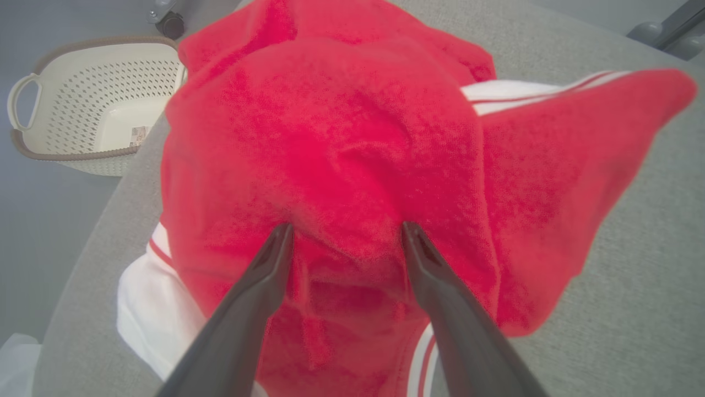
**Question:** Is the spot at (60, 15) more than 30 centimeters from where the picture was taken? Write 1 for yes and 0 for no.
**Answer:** 1

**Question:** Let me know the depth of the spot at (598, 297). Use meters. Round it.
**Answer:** About 0.16 meters.

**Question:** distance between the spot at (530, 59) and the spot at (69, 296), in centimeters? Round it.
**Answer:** About 37 centimeters.

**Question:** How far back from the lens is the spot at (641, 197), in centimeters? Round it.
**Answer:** About 18 centimeters.

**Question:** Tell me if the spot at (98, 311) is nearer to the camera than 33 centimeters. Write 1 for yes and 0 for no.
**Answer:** 1

